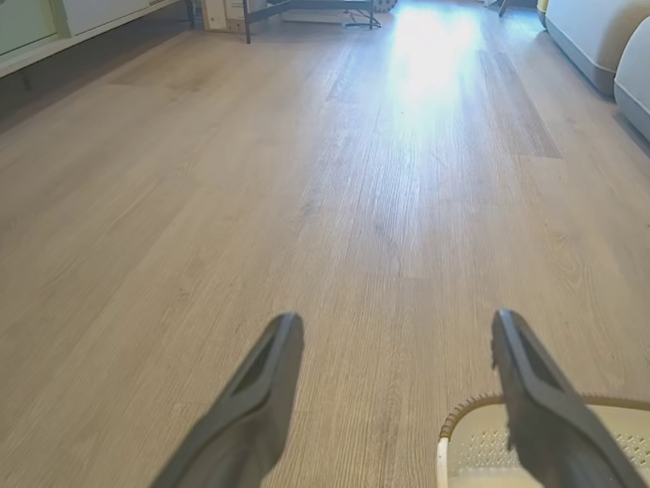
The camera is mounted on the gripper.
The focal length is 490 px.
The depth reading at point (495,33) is 267cm.
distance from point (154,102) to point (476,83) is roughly 115cm
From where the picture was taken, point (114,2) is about 178cm away.
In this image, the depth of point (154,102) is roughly 164cm.
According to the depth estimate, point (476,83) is 186cm from the camera.
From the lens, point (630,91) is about 138cm away.
